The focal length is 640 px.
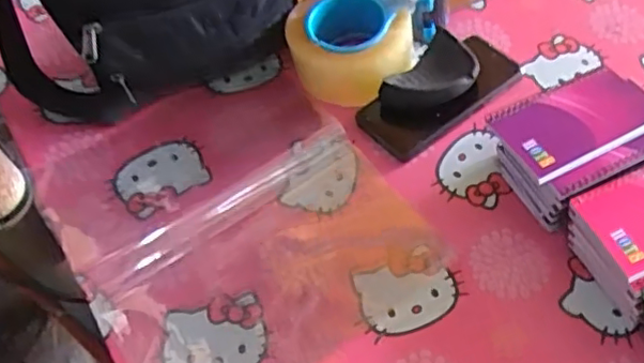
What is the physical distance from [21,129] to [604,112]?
1.792 feet

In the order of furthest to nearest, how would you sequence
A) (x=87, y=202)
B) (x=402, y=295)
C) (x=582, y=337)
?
1. (x=87, y=202)
2. (x=402, y=295)
3. (x=582, y=337)

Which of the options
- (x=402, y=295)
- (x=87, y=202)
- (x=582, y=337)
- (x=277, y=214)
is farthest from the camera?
(x=87, y=202)

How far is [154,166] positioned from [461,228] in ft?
0.964

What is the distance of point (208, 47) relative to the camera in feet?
2.182

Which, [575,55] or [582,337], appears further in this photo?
[575,55]

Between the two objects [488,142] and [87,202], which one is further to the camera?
[87,202]

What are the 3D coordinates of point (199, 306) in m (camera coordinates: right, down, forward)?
(-0.095, 0.103, 0.547)

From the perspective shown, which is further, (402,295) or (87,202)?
(87,202)

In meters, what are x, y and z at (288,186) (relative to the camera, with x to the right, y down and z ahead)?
(-0.027, 0.006, 0.611)

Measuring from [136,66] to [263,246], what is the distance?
24.2 centimetres

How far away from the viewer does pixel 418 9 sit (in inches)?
25.71

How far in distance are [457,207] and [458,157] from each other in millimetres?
54

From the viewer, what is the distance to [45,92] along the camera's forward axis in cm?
70.6

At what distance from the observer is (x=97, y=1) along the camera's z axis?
61.8 centimetres

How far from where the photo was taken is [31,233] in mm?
653

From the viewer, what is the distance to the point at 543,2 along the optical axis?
71.3 cm

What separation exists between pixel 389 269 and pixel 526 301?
0.117 meters

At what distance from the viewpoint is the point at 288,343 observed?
51.3 centimetres

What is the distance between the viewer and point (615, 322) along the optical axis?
1.520 feet

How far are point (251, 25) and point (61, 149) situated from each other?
21.6 centimetres

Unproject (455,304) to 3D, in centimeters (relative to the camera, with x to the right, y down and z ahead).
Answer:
(10.7, 9.9, 50.3)

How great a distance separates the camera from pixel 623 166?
19.44 inches
